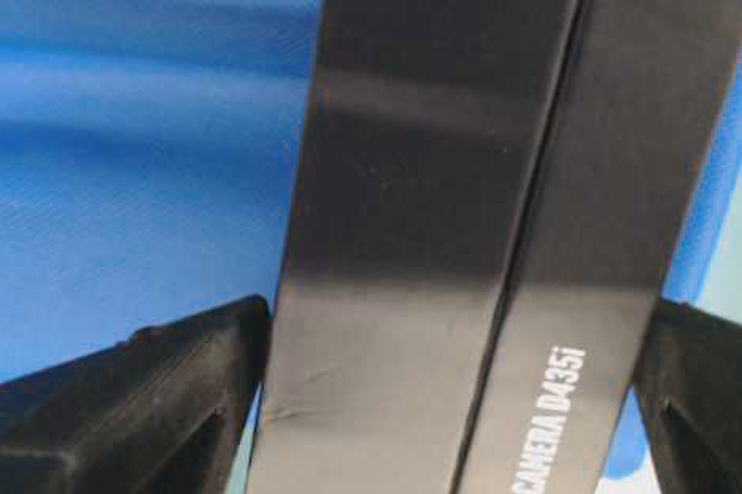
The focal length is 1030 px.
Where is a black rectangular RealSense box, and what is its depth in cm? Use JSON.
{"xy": [528, 45], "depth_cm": 12.6}
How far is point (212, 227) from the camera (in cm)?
23.5
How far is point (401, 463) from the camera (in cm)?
15.3
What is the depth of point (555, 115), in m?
0.130
